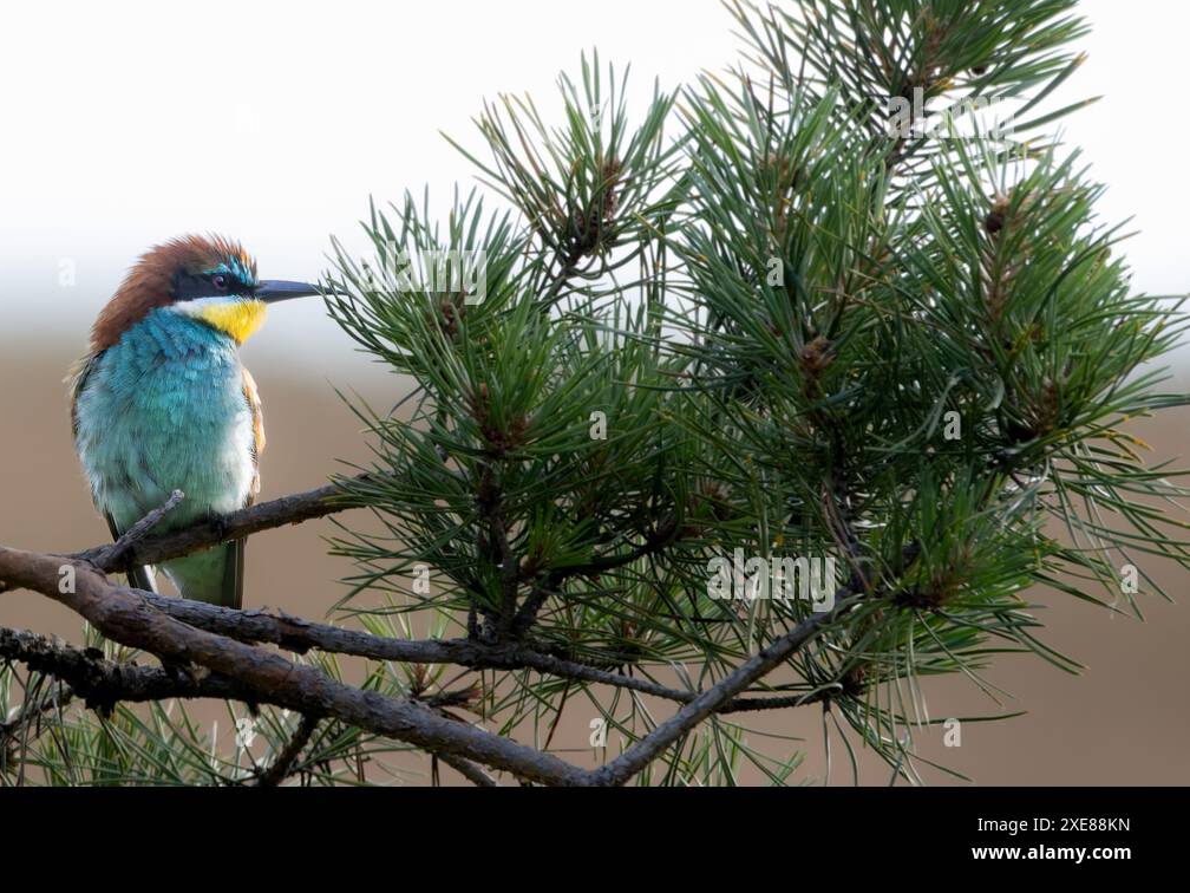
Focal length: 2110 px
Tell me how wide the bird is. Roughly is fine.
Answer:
Approx. 87 millimeters
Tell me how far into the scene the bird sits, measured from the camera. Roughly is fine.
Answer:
Approx. 956 millimeters
